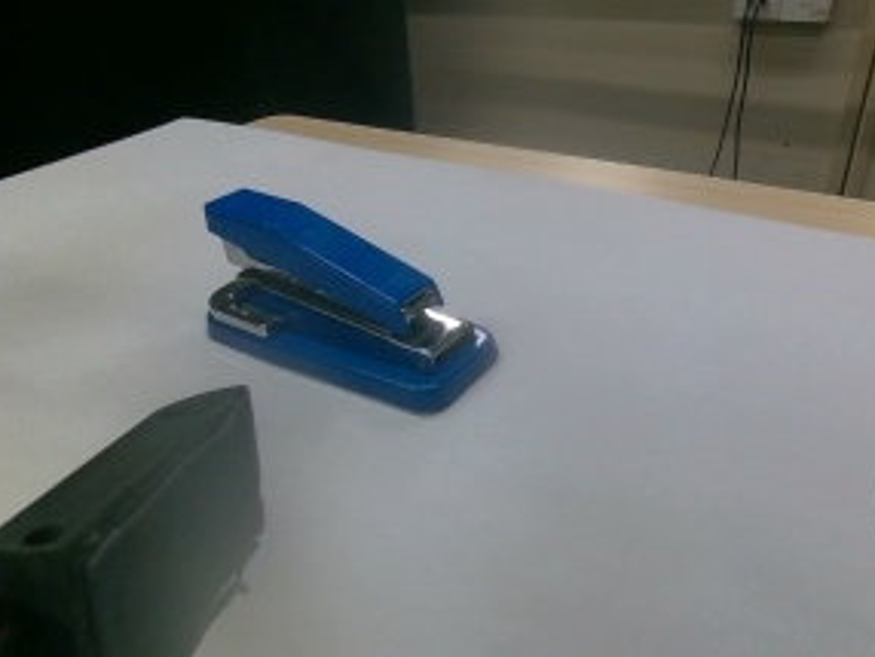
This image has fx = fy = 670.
Input: Is the blue stapler's width under 1 inch? Reply YES or NO.
Output: NO
Input: Guess how far the blue stapler is from the lens. Use inches. Say it as you would aloud.
Output: Eleven inches
